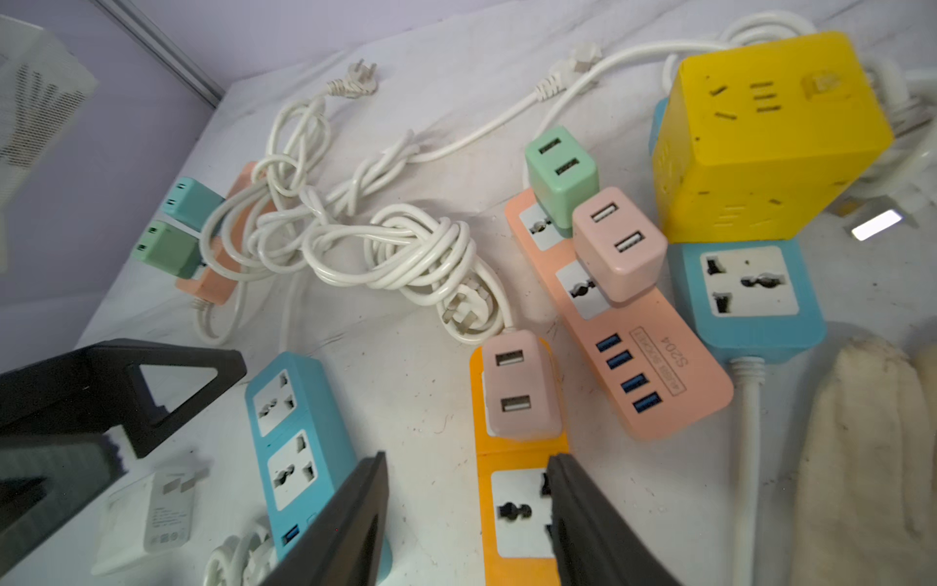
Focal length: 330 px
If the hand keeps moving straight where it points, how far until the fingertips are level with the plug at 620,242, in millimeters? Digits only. 77
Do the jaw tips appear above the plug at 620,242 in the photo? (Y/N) N.
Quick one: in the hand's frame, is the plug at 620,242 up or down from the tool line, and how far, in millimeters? 39 up
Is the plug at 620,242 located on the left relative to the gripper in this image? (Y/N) N.
